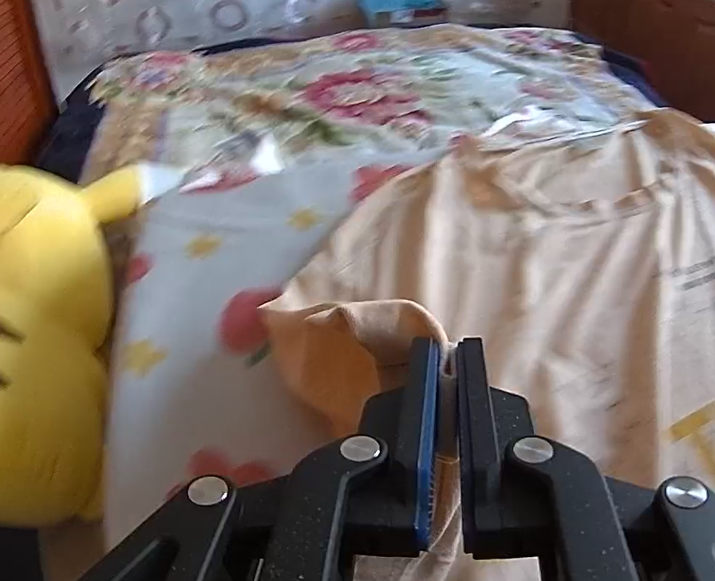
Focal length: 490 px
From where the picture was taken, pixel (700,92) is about 125 centimeters away.
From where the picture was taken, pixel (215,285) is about 28 centimeters away.
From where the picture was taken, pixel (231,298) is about 27 centimeters away.
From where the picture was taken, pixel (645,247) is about 28 centimeters away.
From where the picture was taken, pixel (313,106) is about 97 centimeters away.
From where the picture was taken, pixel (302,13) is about 173 centimeters away.
